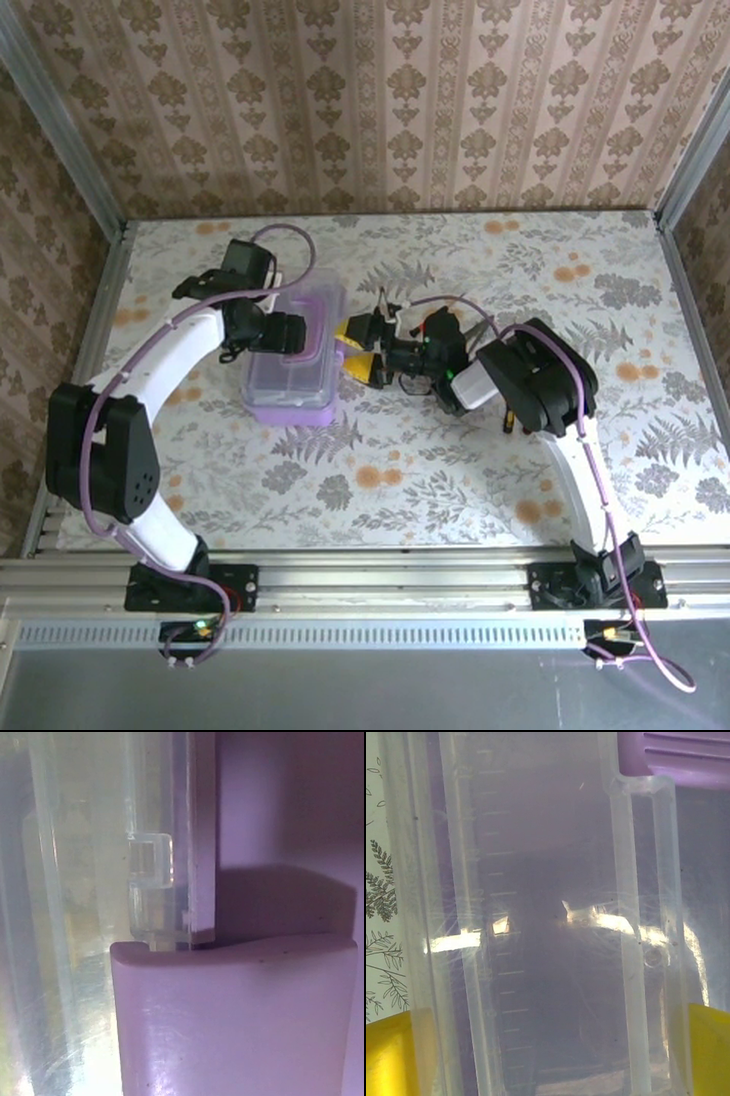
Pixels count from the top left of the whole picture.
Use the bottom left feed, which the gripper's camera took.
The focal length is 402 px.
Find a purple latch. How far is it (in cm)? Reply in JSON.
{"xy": [235, 1040], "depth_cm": 7.8}
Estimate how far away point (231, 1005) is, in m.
0.076
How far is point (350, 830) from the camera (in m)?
0.079
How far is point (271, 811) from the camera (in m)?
0.075
